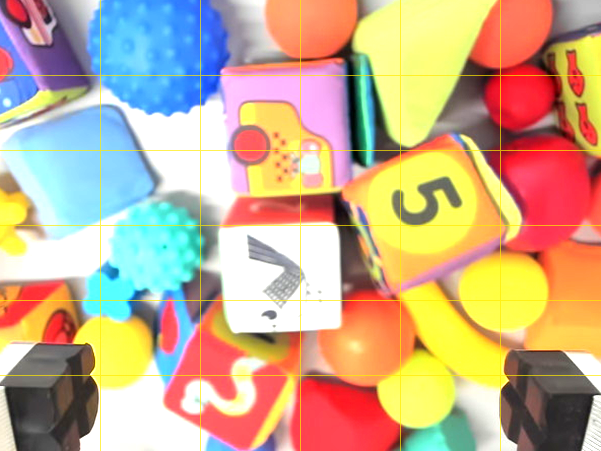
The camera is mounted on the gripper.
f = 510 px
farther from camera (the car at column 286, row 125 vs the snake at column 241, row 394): the snake
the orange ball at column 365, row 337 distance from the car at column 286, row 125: 16 cm
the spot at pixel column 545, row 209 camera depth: 33 cm
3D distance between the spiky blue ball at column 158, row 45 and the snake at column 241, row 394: 24 cm
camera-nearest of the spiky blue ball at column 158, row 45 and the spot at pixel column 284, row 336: the spiky blue ball at column 158, row 45
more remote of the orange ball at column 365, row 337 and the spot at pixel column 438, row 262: the orange ball at column 365, row 337
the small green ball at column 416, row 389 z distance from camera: 39 cm
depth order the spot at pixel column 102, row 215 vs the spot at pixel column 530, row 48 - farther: the spot at pixel column 102, row 215
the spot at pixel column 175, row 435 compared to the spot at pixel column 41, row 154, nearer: the spot at pixel column 41, row 154
